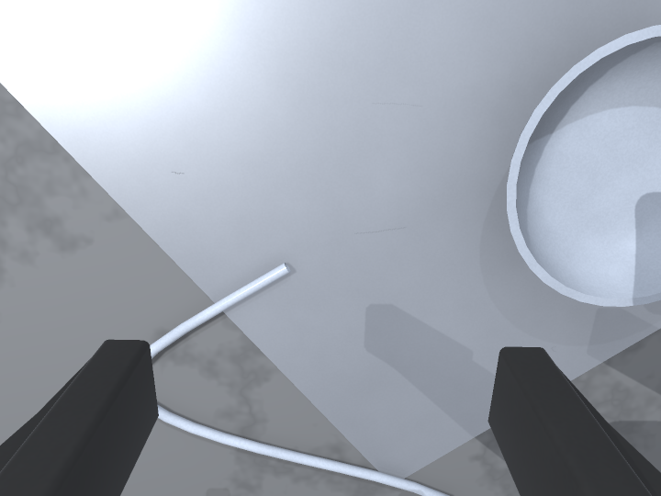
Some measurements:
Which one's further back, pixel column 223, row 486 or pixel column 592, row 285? Pixel column 223, row 486, by depth.
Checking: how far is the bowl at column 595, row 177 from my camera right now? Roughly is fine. It's 0.17 metres away.
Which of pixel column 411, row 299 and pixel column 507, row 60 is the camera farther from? That's pixel column 411, row 299.
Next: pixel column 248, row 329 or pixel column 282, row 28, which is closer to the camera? Pixel column 282, row 28 is the nearer one.
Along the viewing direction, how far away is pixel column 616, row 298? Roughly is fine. Depth: 0.17 metres.
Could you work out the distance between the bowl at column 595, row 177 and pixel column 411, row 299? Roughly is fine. Best guess: 0.08 metres.
